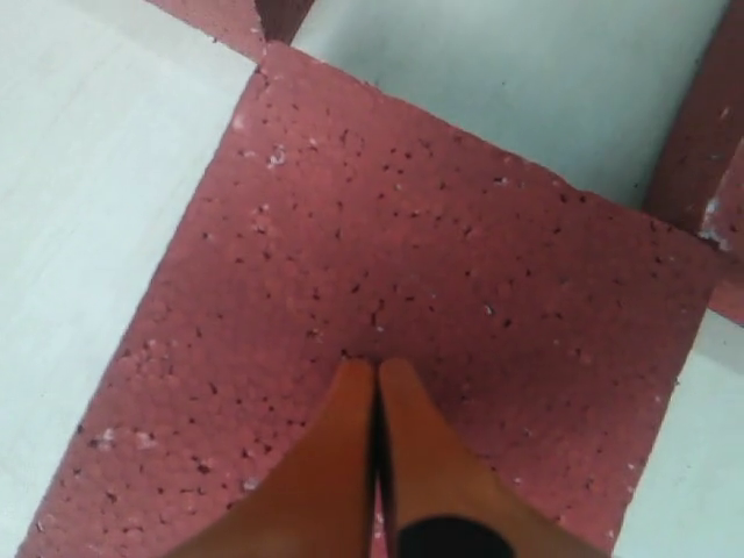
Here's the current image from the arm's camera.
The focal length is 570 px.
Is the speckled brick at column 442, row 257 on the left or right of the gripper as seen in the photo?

Right.

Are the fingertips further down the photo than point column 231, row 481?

No.

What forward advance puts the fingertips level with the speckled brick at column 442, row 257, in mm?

About 13 mm.

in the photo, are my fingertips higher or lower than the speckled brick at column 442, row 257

Lower.

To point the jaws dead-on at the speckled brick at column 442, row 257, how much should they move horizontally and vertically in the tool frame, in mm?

14 mm right; 28 mm up.

